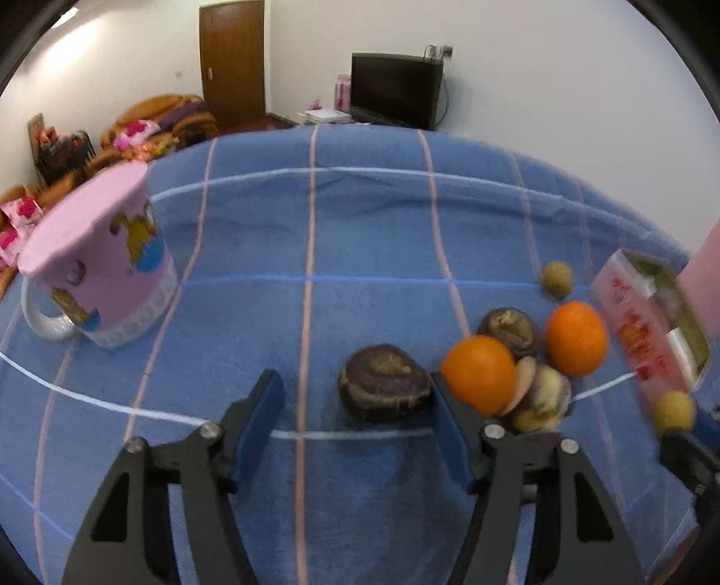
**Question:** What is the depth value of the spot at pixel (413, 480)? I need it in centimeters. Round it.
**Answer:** 10 centimeters

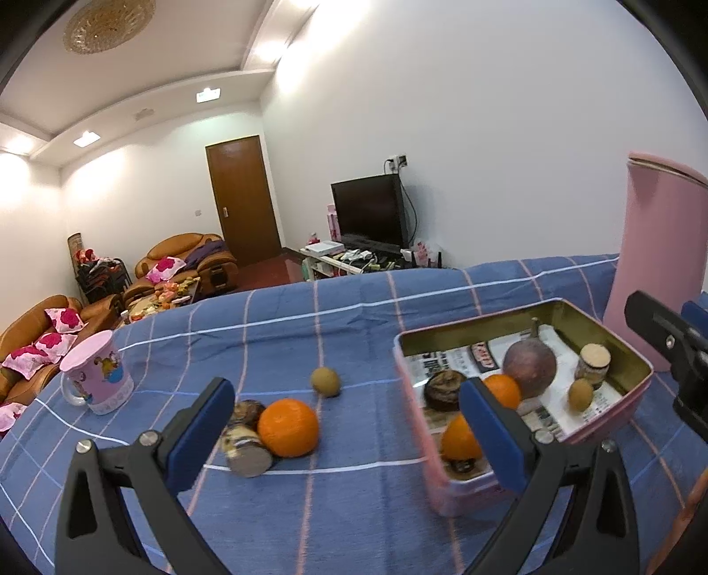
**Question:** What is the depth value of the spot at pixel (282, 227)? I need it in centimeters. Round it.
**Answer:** 429 centimeters

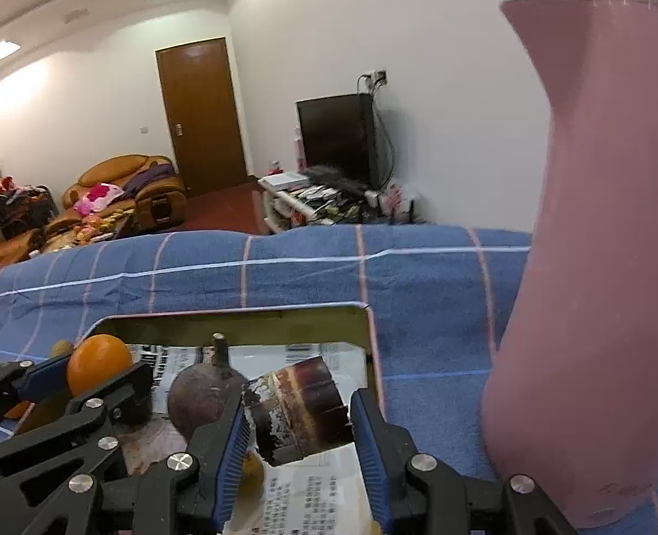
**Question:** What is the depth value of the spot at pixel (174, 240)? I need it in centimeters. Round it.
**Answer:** 29 centimeters

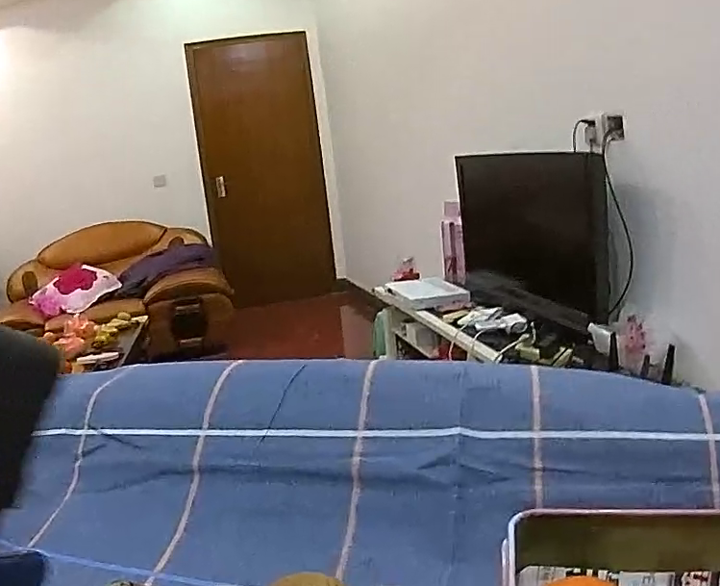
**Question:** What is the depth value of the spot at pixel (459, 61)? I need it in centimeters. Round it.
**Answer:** 232 centimeters

